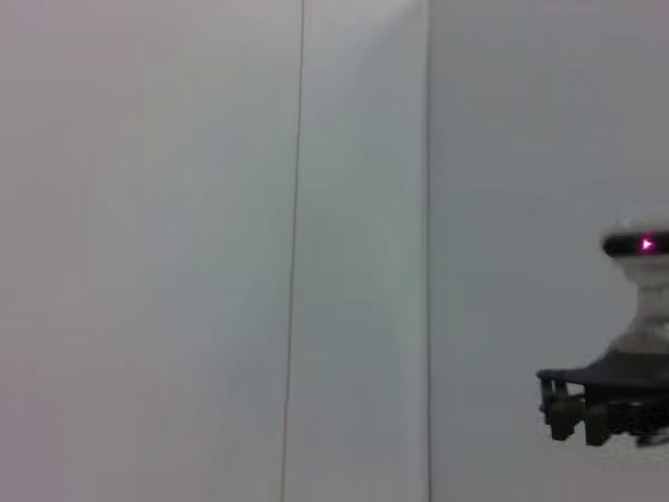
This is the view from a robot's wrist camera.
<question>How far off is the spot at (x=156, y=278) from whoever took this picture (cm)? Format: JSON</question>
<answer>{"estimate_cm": 54.3}</answer>
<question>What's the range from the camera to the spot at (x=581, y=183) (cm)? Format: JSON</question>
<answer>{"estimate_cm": 96.5}</answer>
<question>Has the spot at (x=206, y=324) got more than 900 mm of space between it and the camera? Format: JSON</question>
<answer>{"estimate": false}</answer>
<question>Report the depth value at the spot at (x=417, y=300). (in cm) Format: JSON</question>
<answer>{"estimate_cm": 101.3}</answer>
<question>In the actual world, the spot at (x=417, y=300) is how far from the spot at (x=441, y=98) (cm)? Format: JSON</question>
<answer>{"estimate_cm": 36.4}</answer>
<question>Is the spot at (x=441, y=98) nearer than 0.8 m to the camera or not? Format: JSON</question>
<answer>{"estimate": false}</answer>
